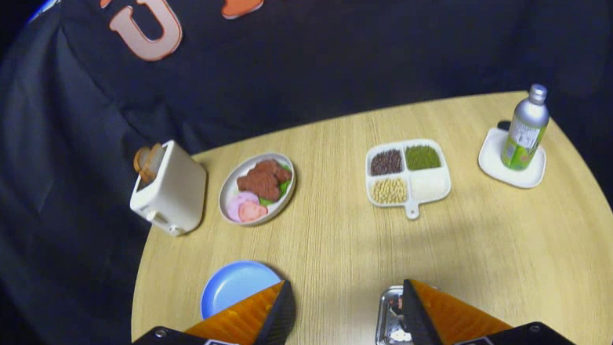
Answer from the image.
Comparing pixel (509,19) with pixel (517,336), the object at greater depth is pixel (509,19).
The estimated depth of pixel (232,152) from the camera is 755 mm.
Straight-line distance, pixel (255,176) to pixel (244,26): 436 mm.
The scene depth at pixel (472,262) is 308 mm.
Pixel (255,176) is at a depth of 587 mm.
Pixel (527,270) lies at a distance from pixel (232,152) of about 786 mm.
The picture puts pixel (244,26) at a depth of 535 mm.
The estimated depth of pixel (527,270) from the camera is 251 mm.
